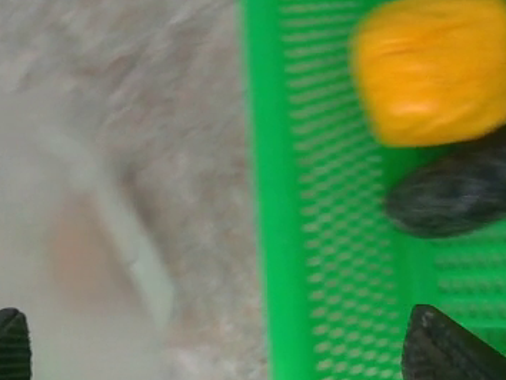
1. Looking at the gripper, is the basket at (268, 219) off to its left or its right?
The basket at (268, 219) lies to the gripper's right.
2. Forward gap along the gripper's axis between gripper tips and the basket at (268, 219) (millimeters)? Roughly is fine.
The axial distance from the jaws to the basket at (268, 219) is 131 millimeters.
